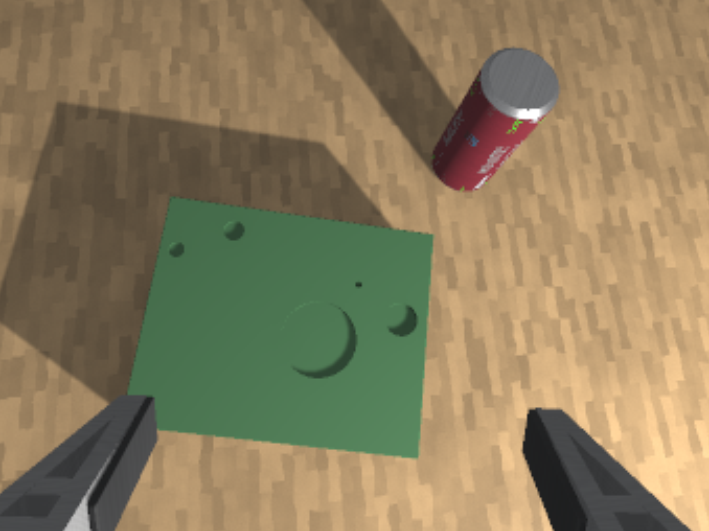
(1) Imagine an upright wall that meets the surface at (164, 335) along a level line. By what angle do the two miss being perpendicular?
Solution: Approximately 0°
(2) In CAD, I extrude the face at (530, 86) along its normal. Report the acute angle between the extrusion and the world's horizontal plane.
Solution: Approximately 90°
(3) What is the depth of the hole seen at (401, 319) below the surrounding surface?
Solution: Approximately 0.4 cm
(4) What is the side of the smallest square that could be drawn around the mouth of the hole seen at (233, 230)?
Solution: Approximately 1.4 cm
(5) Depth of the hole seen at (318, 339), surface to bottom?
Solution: Approximately 0.3 cm
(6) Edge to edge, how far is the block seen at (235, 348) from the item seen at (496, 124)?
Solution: Approximately 6.5 cm
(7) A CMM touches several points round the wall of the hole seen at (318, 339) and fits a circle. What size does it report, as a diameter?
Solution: Approximately 5.0 cm
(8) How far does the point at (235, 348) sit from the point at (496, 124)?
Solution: Approximately 22.4 cm
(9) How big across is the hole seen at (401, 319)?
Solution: Approximately 2.3 cm
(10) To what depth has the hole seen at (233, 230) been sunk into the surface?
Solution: Approximately 0.4 cm
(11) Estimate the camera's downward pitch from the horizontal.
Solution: Approximately 74°
